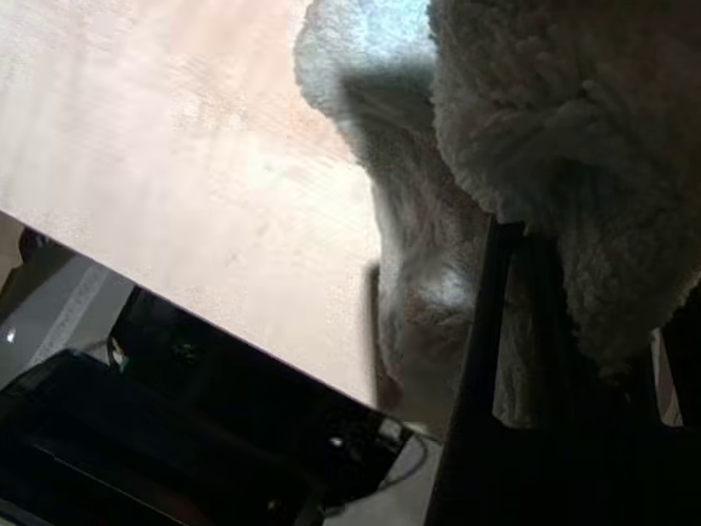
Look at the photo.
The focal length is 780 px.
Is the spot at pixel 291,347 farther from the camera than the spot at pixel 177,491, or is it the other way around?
spot at pixel 177,491
